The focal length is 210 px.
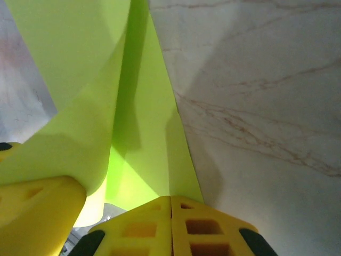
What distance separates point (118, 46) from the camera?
71mm

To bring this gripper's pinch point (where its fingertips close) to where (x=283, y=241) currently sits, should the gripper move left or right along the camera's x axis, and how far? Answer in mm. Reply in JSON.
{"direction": "right", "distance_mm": 34}

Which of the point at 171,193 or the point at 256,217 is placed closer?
the point at 256,217

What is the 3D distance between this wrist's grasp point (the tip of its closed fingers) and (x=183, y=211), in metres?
0.019

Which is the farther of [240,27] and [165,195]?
[165,195]

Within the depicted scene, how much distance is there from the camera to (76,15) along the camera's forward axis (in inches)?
3.22

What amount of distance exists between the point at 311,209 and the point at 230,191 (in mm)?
23

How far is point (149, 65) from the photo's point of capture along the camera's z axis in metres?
0.068

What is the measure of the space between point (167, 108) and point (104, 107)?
0.023 meters

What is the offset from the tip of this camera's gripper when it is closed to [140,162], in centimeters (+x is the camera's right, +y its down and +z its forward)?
(-1.4, -2.0, 0.1)

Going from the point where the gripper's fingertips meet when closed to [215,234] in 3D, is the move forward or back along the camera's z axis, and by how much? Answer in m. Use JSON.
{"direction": "back", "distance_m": 0.023}

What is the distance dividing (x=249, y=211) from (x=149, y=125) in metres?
0.046

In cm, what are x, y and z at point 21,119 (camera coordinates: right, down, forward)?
(-14.6, -0.9, 20.6)

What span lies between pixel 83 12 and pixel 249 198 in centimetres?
8.8

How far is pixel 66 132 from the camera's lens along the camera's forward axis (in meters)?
0.075

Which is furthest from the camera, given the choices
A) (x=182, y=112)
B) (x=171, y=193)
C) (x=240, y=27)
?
(x=171, y=193)

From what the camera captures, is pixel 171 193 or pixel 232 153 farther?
pixel 171 193

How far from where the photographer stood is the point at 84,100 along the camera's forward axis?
7.3cm

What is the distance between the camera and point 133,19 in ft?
0.210

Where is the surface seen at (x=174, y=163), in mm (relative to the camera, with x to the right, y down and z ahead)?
(2, 14, 81)

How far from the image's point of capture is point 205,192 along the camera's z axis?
3.03 inches

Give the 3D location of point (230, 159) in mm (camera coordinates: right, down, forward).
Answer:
(19, 9, 63)

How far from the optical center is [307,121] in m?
0.046

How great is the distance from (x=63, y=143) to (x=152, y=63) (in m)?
0.043

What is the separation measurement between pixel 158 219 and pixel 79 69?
74mm

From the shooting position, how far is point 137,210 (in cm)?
7.6

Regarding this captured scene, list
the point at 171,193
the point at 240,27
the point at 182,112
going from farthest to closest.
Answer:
the point at 171,193 → the point at 182,112 → the point at 240,27
